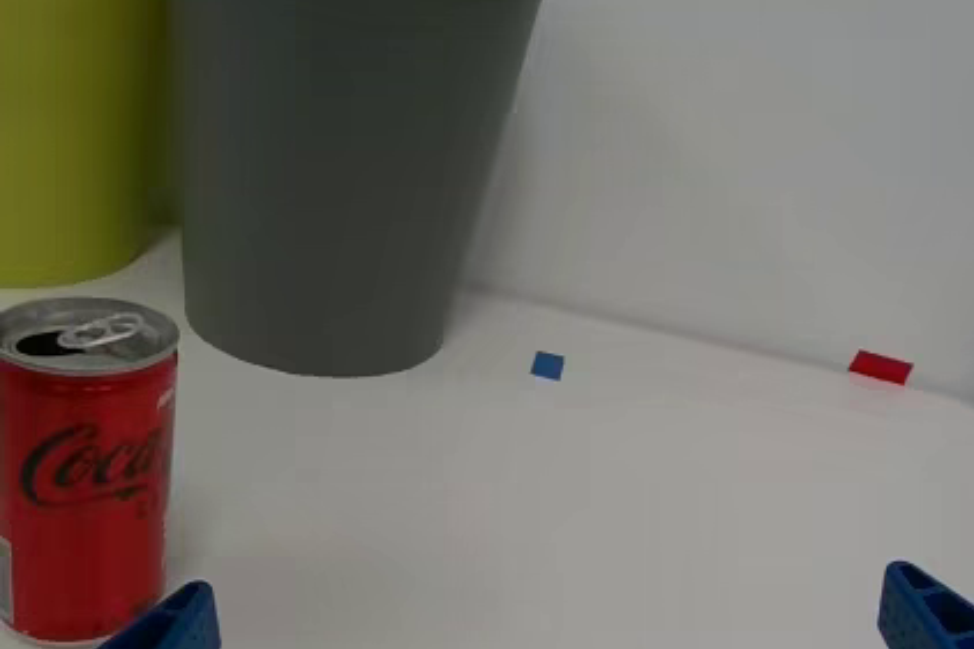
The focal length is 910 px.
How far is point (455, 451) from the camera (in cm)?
45.9
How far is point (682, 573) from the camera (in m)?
0.404
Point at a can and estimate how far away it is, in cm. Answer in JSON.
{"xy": [86, 414], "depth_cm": 25.6}
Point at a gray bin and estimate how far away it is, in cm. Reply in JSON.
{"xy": [335, 146], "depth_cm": 44.2}
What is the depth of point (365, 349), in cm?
50.4
